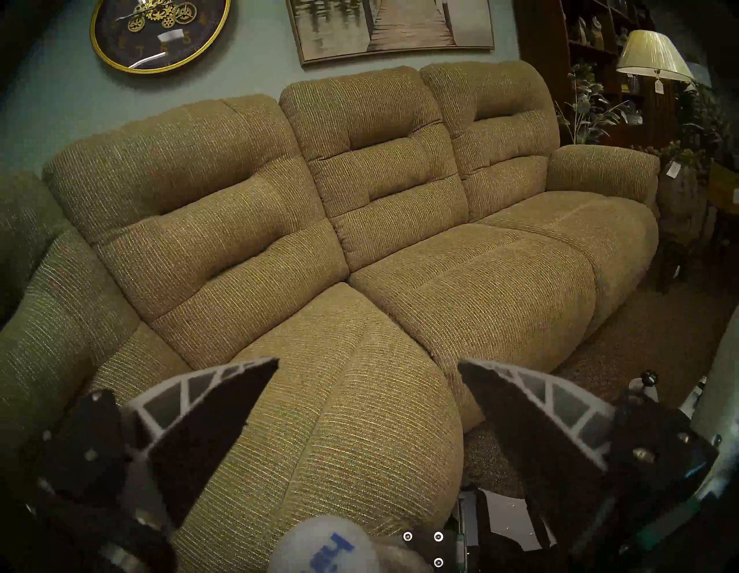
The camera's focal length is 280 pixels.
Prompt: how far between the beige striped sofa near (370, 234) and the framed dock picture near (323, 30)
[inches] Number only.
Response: 37.5

